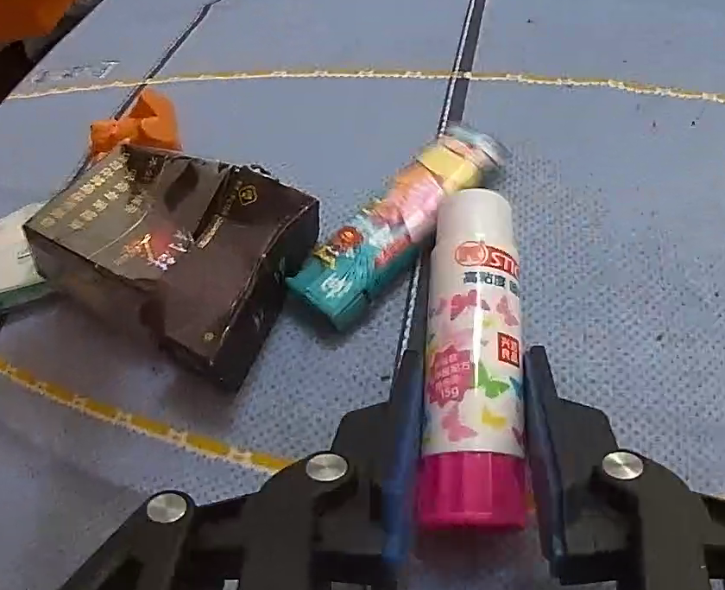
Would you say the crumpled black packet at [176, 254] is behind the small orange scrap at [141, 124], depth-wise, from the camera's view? No
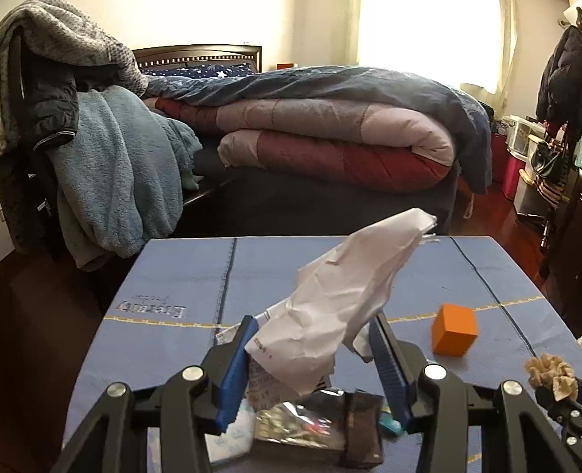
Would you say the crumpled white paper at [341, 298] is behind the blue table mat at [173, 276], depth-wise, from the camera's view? No
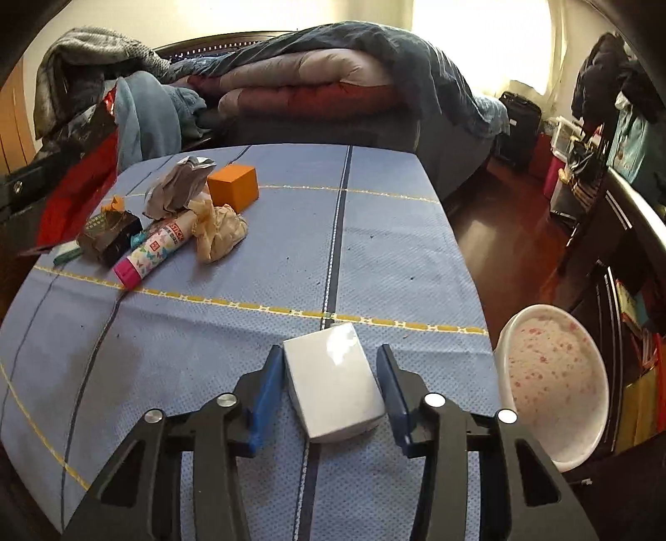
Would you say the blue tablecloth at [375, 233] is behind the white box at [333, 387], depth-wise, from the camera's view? Yes
